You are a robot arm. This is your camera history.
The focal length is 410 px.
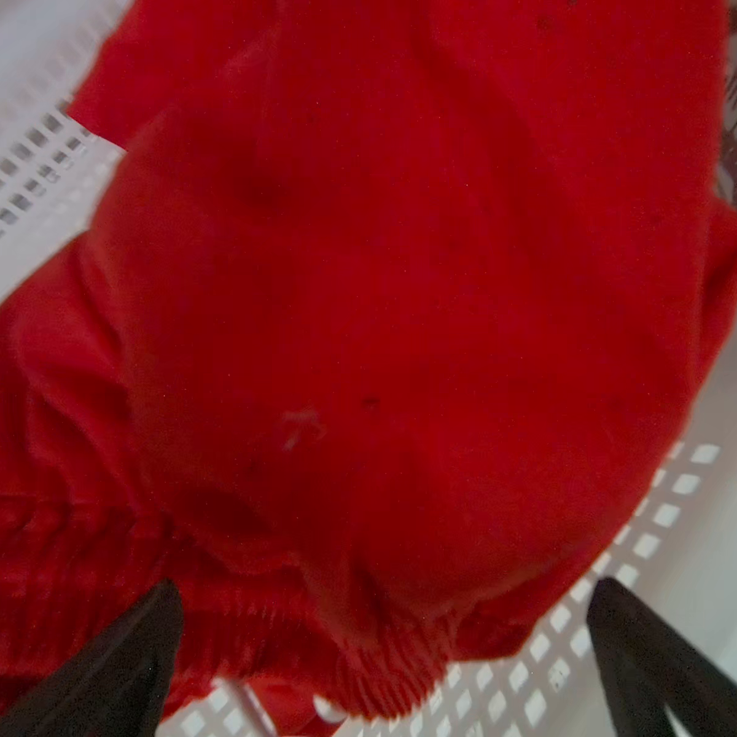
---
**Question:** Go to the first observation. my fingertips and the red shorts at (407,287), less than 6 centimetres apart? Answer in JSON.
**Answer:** {"value": false}

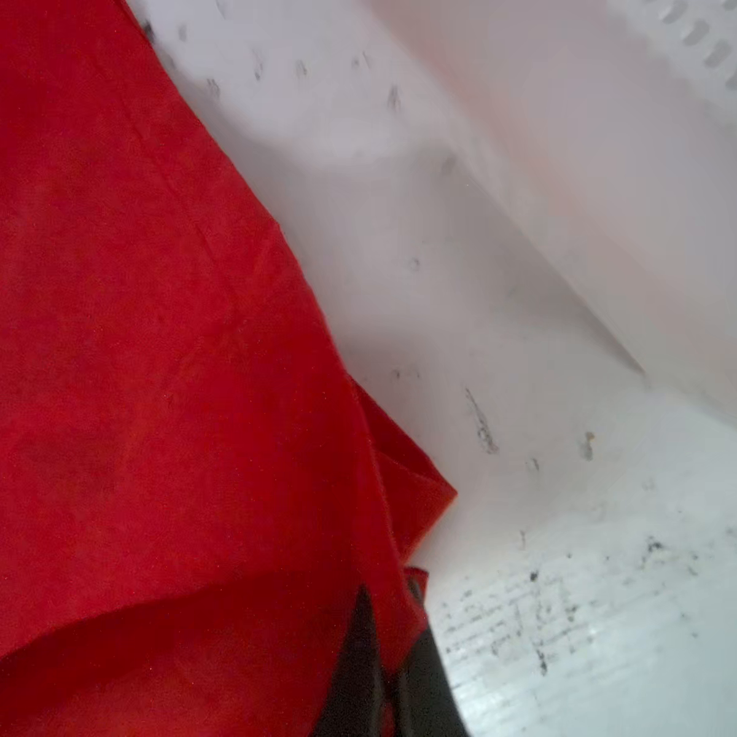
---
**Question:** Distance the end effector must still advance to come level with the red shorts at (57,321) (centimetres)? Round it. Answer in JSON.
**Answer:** {"value_cm": 6}

